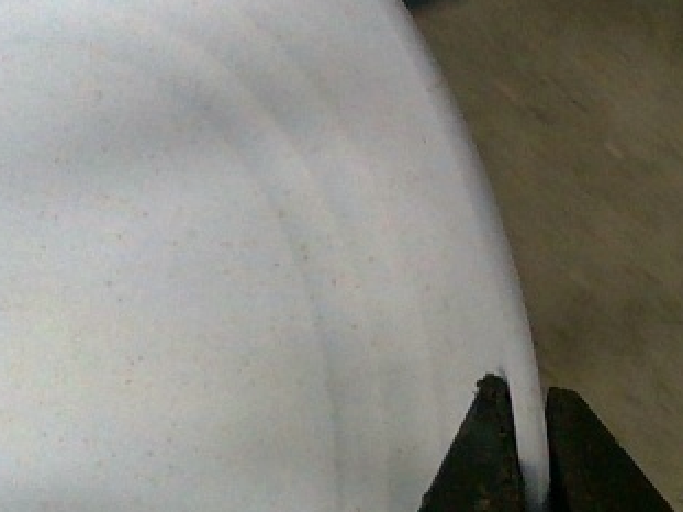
What's the range from the camera to point column 284, row 9? Give it in centimeters. Digits only.
Answer:
12.7
Is point column 154, row 350 in front of point column 475, row 234, as seen from the camera? (yes/no)
Answer:
No.
Let me know the depth of point column 227, row 27. Give it in centimeters. Digits only.
Answer:
13.6
Need depth of point column 400, row 234 from the camera. Give it in centimeters. Digits only.
Answer:
11.6
Depth reading at point column 124, row 363? Give it in centimeters. Digits only.
Answer:
13.8
Compute the depth of point column 260, row 423 in camera coordinates. Give it in centimeters. Digits only.
Answer:
12.7
Can you measure point column 260, row 423 to point column 475, row 234? Give it in centimeters. Digits only.
Answer:
5.1
